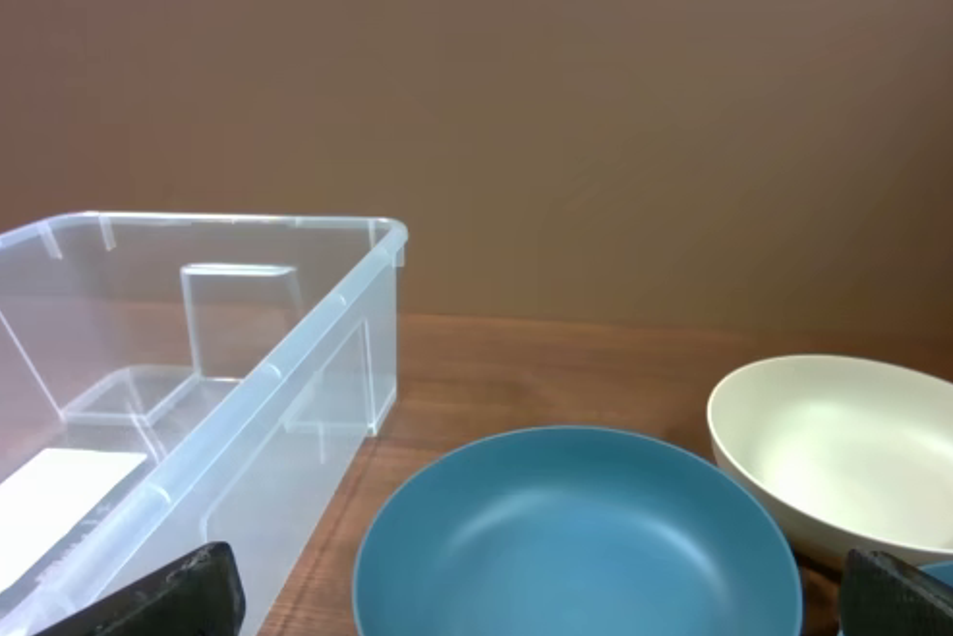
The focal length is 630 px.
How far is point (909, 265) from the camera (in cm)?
57.8
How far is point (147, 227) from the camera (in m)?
0.435
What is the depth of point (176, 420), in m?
0.444
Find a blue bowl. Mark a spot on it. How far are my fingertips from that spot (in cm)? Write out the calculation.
Where the fingertips would meet: at (555, 575), depth: about 9.5 cm
Blue bowl: at (577, 563), depth: about 33.2 cm
Ahead = object depth - fingertip depth = 33.2 - 9.5 = 23.7 cm
Right of the fingertips: about 1.1 cm
Down from the fingertips: about 8.1 cm
Total distance = sqrt(ahead^2 + right^2 + down^2) = sqrt(23.7^2 + 1.1^2 + 8.1^2) = 25.1 cm
